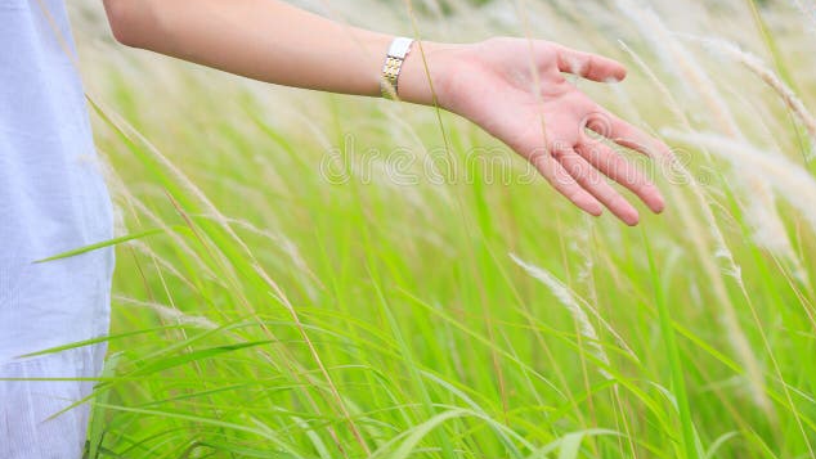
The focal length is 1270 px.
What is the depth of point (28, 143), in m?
0.713
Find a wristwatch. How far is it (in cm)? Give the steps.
Pixel: (394, 66)
Edge pixels: (385, 97), (402, 36)
Size in the image = sqrt((402 - 385)^2 + (97 - 36)^2) = 63 px
True size: about 4.3 cm
Distance from the camera = focal length * true size / size in the image = 1270 * 4.3 / 63 = 86.7 cm
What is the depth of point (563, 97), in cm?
84.2
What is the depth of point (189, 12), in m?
0.828
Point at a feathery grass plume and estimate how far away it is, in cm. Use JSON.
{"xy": [720, 115], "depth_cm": 73.5}
